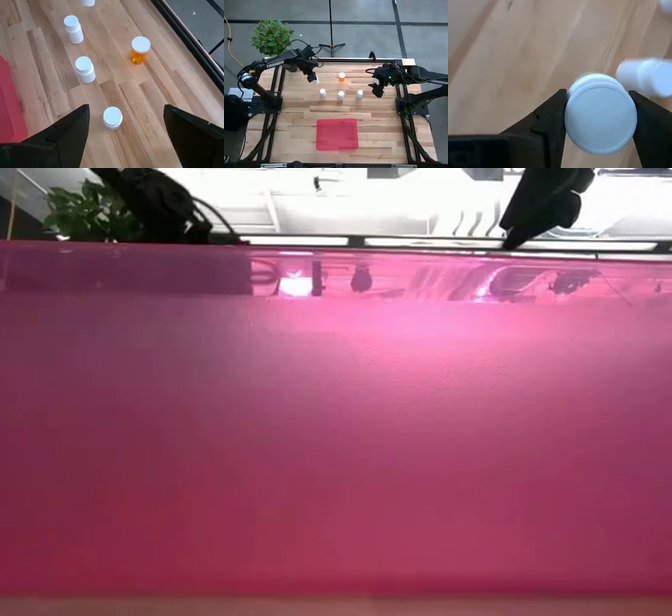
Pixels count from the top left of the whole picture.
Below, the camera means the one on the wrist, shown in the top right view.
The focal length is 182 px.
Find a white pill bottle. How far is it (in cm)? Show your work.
Pixel: (600, 113)
Edge pixels: (565, 113), (636, 113)
Size in the image = 636 − 565 = 71 px
Physical size ≈ 3.5 cm
Depth = focal length × physical size ÷ size in the image = 182 × 3.5 ÷ 71 = 9.0 cm
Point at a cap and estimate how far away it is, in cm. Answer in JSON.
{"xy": [570, 134], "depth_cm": 8.6}
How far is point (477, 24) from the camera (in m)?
0.187
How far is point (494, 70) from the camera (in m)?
0.192
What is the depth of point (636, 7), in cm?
24.8
